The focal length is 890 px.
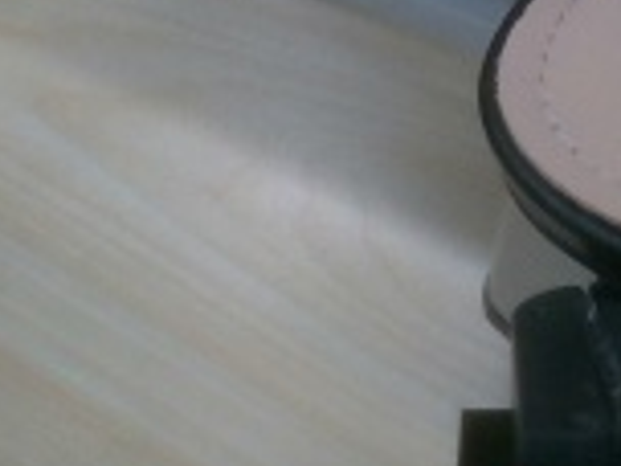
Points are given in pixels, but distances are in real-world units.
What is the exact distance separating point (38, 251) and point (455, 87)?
10.0 centimetres

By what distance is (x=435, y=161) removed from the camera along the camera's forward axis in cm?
19.2

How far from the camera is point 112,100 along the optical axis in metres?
0.227

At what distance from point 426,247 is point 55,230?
8.7 centimetres

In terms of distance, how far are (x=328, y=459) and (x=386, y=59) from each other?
0.091 m

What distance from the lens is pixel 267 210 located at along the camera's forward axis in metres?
0.201

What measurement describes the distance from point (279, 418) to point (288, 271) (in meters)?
0.031

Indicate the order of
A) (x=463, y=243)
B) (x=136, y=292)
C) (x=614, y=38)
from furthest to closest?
(x=136, y=292) → (x=463, y=243) → (x=614, y=38)

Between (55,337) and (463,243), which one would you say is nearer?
(463,243)

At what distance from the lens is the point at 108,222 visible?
21.4 cm

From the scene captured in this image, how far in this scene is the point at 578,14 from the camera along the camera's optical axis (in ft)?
0.374

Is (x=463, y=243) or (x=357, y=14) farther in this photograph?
(x=357, y=14)

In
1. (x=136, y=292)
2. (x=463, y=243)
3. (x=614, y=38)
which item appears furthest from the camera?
(x=136, y=292)

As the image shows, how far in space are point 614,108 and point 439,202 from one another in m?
0.088

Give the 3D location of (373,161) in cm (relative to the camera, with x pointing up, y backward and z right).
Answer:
(1.5, -19.7, 1.4)

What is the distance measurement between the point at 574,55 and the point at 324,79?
0.105 m

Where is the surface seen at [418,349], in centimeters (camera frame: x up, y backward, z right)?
(-2.3, -17.6, 2.2)

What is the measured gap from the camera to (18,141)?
0.760ft

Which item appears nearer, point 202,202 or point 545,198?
point 545,198

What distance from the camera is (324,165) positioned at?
20.0 cm

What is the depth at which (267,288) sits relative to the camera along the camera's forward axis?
19.3cm

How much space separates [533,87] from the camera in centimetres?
10.6

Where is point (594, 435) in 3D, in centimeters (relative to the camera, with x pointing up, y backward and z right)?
(-1.8, -7.3, 2.4)
